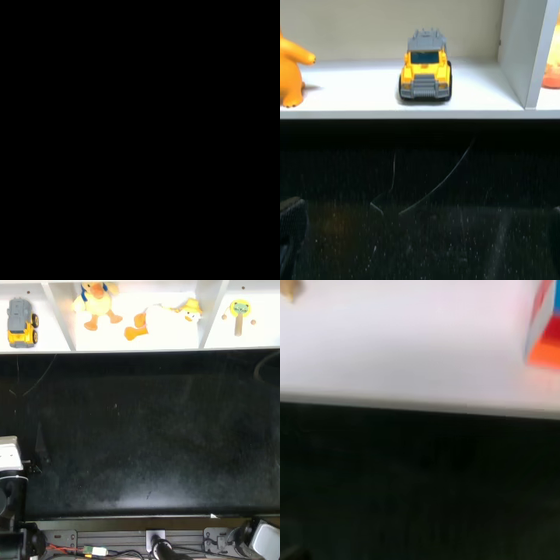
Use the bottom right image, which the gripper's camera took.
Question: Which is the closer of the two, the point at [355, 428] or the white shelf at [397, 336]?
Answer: the white shelf at [397, 336]

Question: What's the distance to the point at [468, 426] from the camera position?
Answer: about 30.0 centimeters

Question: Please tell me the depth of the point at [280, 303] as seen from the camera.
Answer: about 23.6 centimeters

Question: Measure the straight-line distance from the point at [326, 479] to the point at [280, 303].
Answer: about 11.8 centimeters

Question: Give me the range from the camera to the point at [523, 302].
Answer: about 23.9 centimeters

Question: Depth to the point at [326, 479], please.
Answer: about 29.1 centimeters

